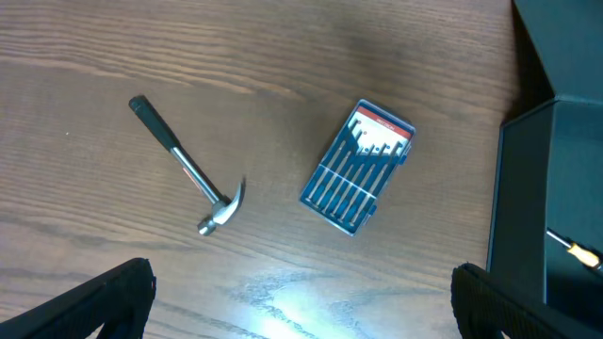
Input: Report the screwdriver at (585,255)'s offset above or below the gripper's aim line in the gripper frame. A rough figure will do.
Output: 13 centimeters down.
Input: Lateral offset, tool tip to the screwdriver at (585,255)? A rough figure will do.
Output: 27 centimeters to the right.
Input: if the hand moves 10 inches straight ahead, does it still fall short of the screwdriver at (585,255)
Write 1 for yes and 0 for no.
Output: 0
